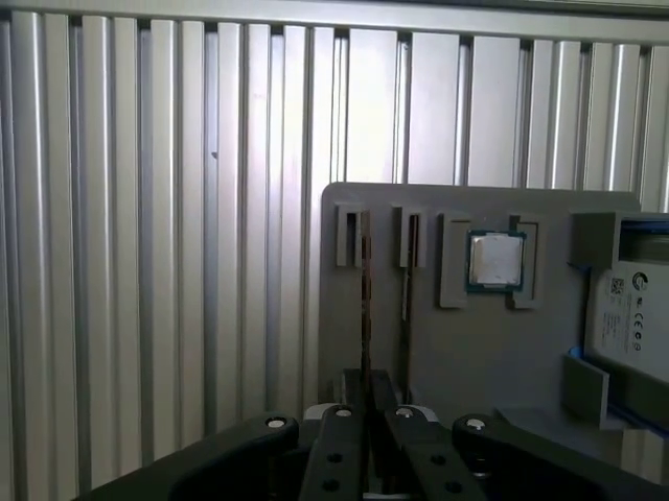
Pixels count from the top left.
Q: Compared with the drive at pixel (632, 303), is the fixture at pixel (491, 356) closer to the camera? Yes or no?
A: no
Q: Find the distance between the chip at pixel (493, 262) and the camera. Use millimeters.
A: 246 millimeters
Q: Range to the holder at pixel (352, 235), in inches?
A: 9.8 inches
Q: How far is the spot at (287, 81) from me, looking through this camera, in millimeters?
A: 252 millimeters
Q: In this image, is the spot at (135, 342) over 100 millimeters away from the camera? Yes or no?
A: yes
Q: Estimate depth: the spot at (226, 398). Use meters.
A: 0.263 meters
